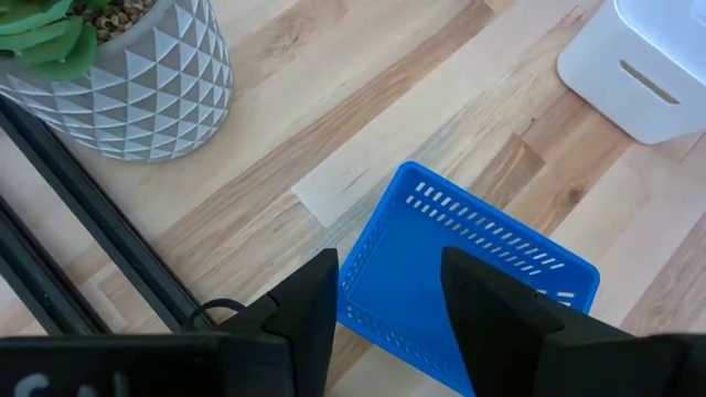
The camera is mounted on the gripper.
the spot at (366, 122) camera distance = 12.1 in
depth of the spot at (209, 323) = 9.6 in
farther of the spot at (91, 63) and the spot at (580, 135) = The spot at (580, 135)
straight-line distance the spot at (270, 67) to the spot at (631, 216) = 13.5 in
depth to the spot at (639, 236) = 12.2 in
